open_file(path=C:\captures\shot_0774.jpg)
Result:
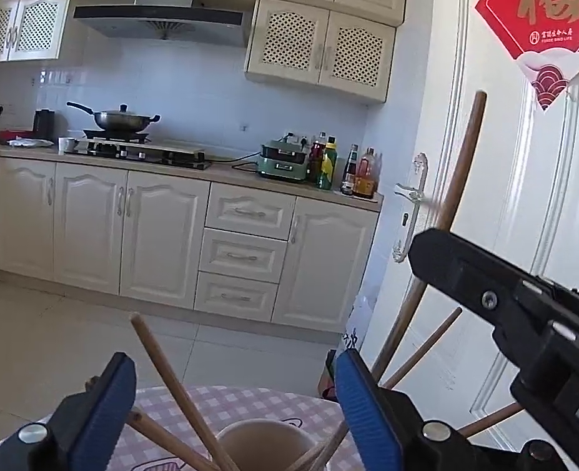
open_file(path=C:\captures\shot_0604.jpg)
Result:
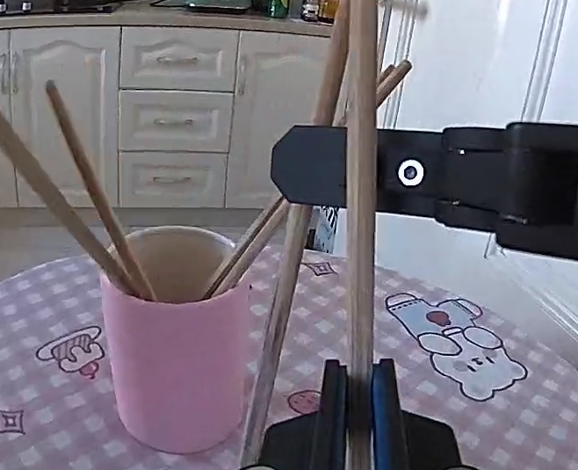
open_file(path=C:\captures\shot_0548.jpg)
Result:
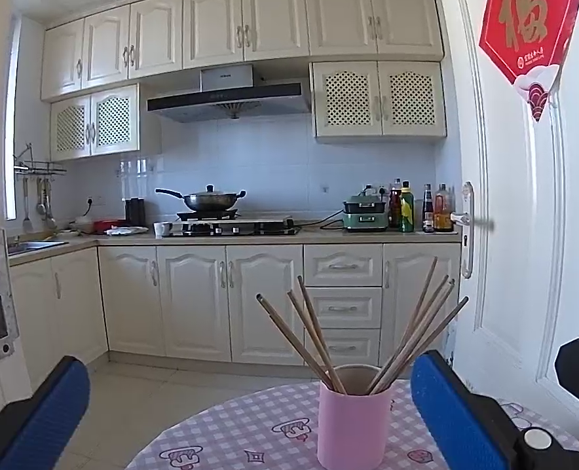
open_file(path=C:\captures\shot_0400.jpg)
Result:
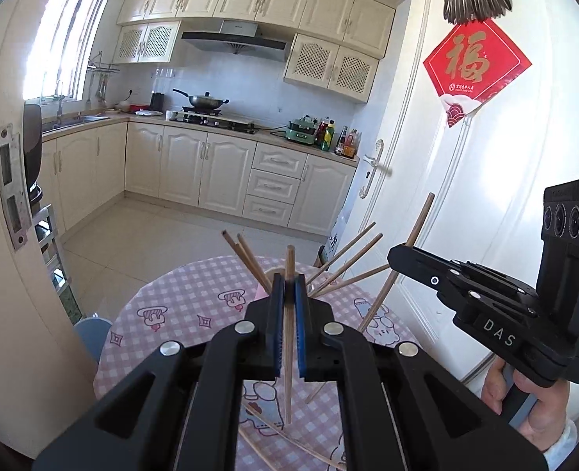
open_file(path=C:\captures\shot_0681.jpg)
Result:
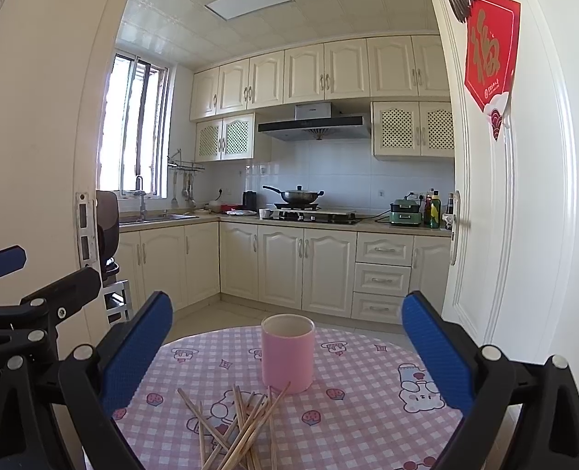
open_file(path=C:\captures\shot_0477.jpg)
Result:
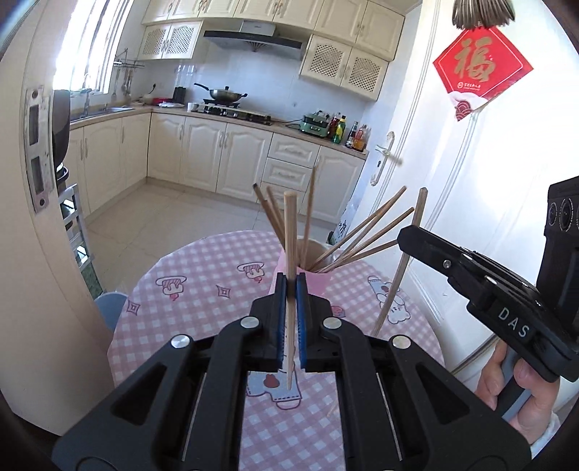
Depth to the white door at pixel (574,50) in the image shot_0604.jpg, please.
49 cm.
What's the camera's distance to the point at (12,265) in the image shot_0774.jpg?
177 cm.
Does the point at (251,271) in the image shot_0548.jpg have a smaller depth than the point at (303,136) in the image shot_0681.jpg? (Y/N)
Y.
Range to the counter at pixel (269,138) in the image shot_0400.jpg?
180 cm.
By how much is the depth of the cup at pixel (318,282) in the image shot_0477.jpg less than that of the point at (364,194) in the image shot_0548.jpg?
210 cm.
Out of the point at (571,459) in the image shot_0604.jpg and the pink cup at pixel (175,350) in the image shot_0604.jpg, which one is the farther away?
The point at (571,459) in the image shot_0604.jpg.
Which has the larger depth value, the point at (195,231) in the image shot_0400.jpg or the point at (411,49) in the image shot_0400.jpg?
The point at (195,231) in the image shot_0400.jpg.
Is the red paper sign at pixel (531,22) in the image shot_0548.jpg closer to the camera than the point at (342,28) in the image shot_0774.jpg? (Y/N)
Y.
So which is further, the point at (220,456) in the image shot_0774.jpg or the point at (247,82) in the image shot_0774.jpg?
The point at (247,82) in the image shot_0774.jpg.
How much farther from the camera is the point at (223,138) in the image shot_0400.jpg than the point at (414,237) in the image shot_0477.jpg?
159 cm.
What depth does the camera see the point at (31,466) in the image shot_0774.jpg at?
6 cm.
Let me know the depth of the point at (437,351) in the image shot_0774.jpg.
68 cm.
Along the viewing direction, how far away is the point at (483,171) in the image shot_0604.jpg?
9 cm.
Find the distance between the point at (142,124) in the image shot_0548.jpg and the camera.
238 cm.
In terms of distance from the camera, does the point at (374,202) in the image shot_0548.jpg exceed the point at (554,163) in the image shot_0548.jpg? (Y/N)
Y.
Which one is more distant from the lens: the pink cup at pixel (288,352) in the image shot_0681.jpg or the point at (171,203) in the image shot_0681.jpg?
The point at (171,203) in the image shot_0681.jpg.
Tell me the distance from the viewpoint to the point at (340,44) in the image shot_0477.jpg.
150 cm.
